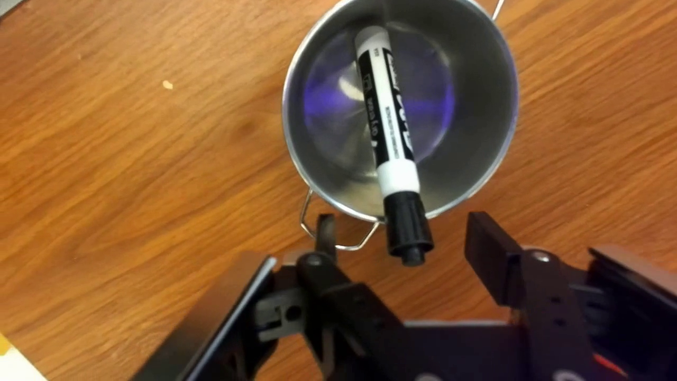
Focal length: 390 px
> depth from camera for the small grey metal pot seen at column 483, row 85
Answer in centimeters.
17.6 cm.
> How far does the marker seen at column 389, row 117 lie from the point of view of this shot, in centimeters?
16.7 cm.
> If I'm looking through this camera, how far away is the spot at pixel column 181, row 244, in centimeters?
24.8 cm.
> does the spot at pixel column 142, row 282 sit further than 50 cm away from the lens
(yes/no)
No.
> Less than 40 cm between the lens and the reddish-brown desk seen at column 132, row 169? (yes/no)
Yes.
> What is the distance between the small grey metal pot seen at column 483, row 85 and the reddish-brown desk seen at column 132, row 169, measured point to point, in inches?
8.0 in.
